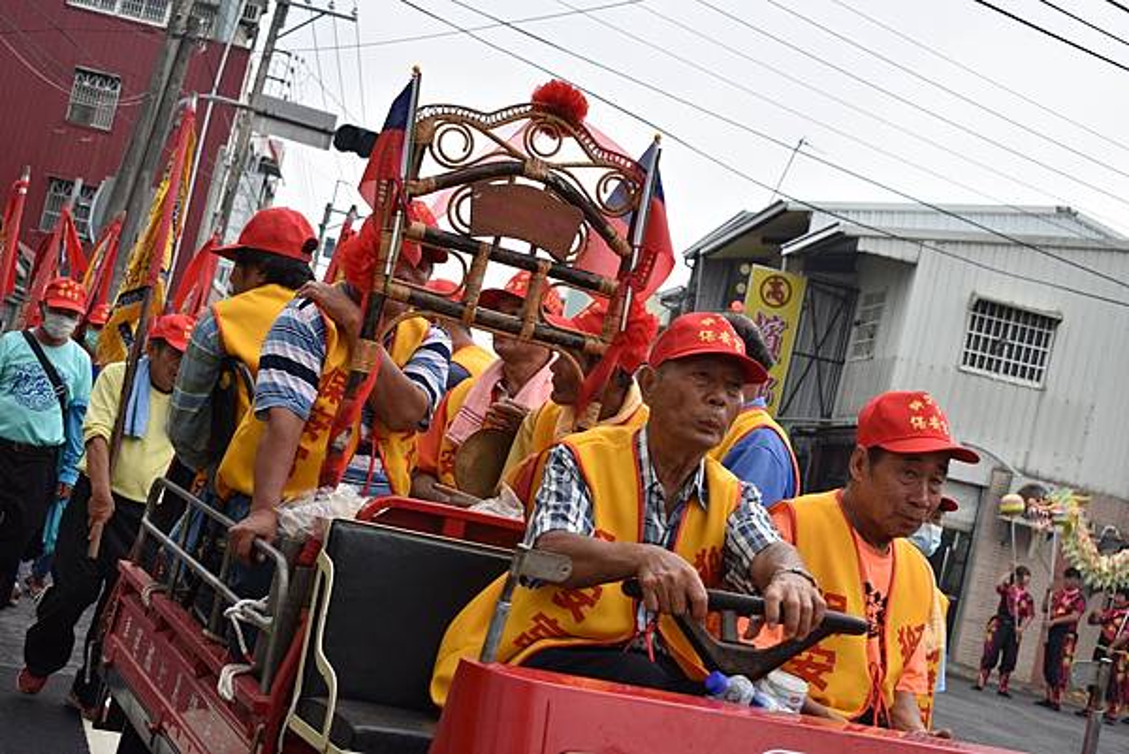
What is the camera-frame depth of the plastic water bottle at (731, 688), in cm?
405.1
